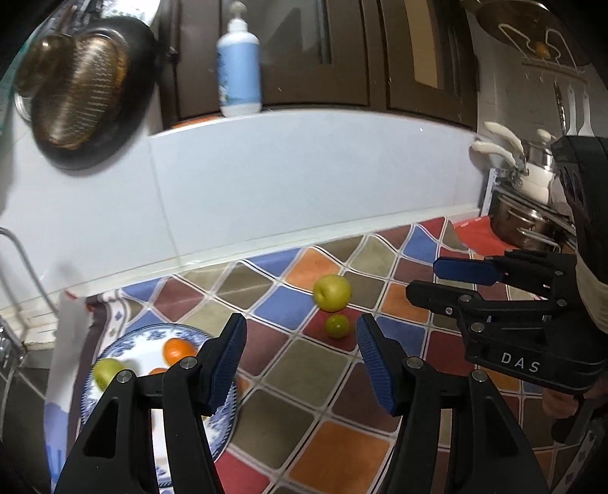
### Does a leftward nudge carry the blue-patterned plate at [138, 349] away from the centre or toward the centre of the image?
Away from the centre

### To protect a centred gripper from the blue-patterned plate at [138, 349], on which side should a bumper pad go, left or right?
Left

